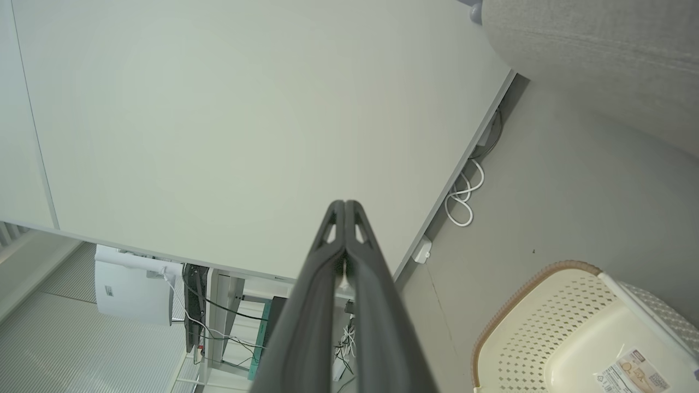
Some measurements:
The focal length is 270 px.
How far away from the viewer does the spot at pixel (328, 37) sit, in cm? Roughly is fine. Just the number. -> 60
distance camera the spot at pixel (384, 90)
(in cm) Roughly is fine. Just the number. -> 66
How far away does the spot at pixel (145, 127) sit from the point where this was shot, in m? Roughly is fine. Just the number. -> 0.67
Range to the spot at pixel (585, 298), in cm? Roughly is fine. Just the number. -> 38
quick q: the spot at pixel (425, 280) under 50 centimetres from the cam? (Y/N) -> N.
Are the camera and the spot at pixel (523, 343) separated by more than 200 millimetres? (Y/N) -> Y.
